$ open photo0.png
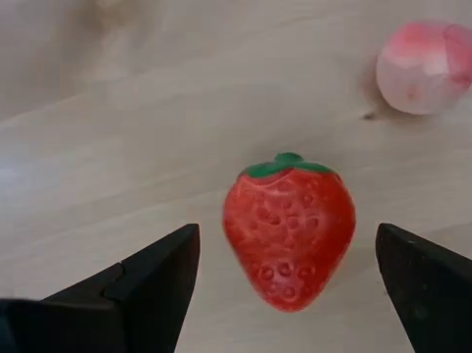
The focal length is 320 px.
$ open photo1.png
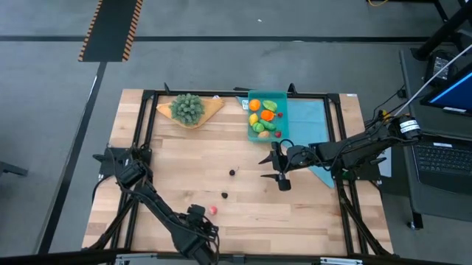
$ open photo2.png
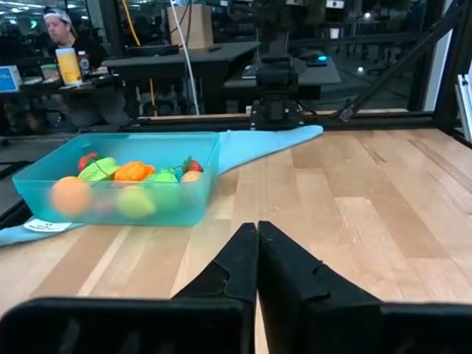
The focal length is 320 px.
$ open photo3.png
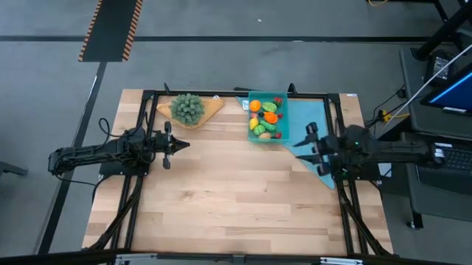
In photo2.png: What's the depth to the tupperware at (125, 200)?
Depth: 38.8 centimetres.

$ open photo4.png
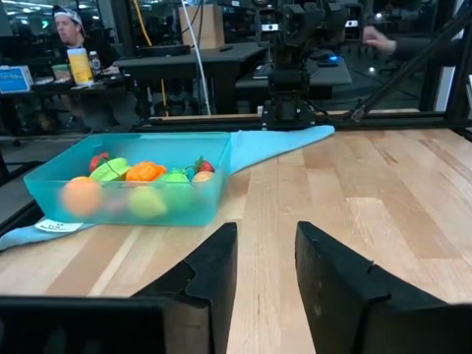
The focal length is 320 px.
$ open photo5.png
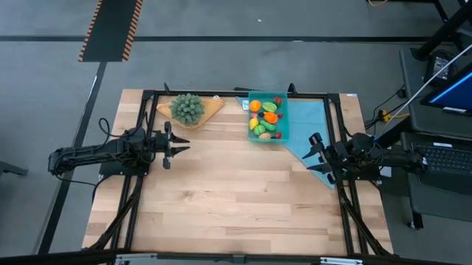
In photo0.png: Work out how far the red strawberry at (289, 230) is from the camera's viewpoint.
I'd estimate 8.9 centimetres.

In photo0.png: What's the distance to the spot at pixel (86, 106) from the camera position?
Depth: 14.1 centimetres.

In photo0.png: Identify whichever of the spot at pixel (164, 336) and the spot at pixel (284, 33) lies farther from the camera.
Farther: the spot at pixel (284, 33)

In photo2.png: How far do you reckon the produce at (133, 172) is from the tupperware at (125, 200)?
My estimate is 7.9 centimetres.

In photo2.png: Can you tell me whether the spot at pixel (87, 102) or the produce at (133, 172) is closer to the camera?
The produce at (133, 172), by the look of it.

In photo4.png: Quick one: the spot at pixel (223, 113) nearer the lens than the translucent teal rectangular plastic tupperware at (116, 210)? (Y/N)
N.

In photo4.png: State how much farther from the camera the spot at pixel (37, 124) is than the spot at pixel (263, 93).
My estimate is 258.0 centimetres.

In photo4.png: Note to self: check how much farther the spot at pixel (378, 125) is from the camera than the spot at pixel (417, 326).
It's 65.5 centimetres farther away.

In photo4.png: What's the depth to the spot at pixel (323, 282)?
Maybe 7.7 centimetres.

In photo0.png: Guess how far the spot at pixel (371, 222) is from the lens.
Estimated at 12.4 centimetres.

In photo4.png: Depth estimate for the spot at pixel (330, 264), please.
The camera is 7.3 centimetres from the spot at pixel (330, 264).

